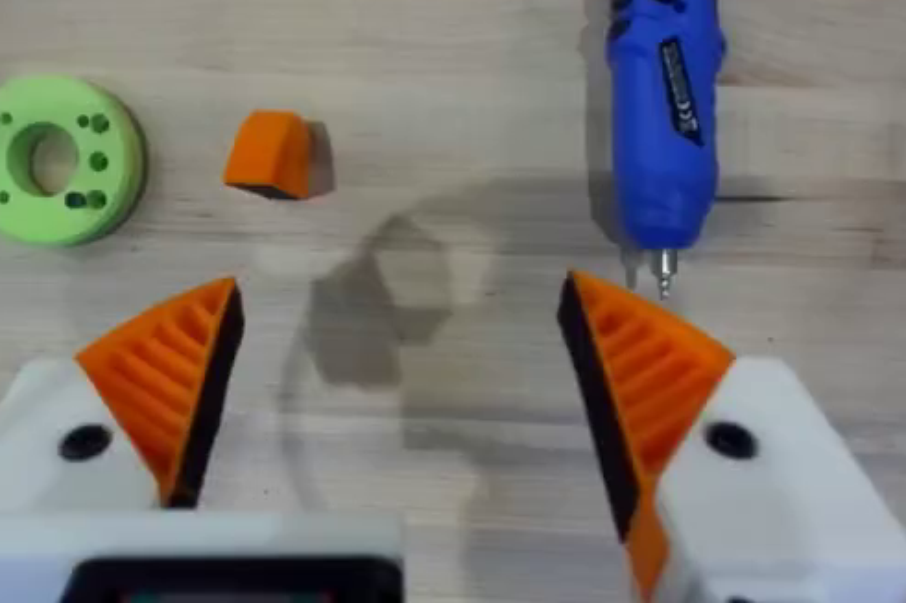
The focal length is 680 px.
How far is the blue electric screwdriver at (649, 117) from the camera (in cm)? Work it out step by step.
Real span ≈ 4.4 cm
Edges: (614, 119), (713, 115)
Span in pixels = √((713 − 614)² + (119 − 115)²) = 99 px
Depth = focal length × real span / span in pixels = 680 × 4.4 / 99 = 30.2 cm
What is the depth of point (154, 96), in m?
0.360
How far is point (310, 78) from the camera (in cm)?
35.7
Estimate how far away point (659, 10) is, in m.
0.311
